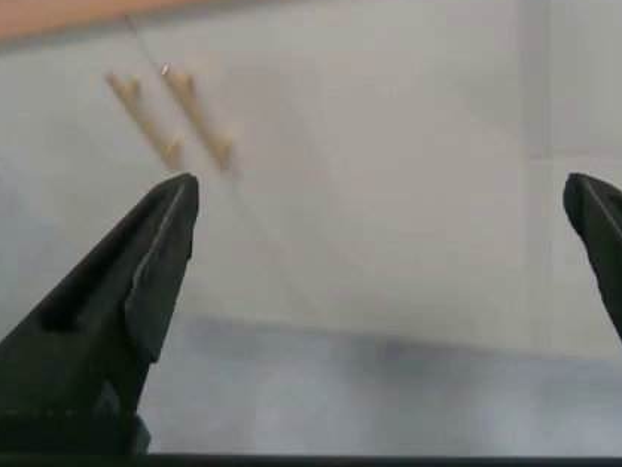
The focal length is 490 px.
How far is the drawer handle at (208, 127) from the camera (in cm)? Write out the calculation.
True size ~ 13.3 cm
Edges: (173, 70), (229, 160)
Size in the image = sqrt((229 - 173)**2 + (160 - 70)**2) = 106 px
Distance from the camera = focal length * true size / size in the image = 490 * 13.3 / 106 = 61.5 cm
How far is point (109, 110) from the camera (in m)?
0.620
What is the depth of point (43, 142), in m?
0.711
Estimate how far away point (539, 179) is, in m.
0.522
